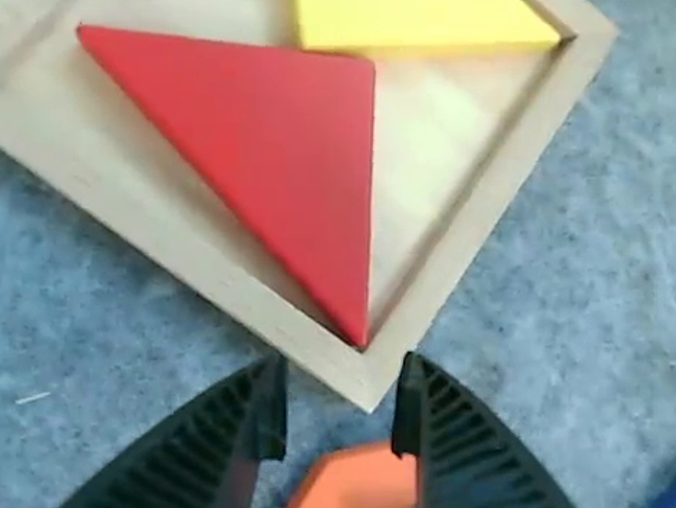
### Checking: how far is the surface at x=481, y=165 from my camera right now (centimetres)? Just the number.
16.7

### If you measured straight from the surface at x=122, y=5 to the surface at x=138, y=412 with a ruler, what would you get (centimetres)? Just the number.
9.2

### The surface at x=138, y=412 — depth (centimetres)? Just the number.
14.2

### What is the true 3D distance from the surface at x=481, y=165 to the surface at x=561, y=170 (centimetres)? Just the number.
2.4

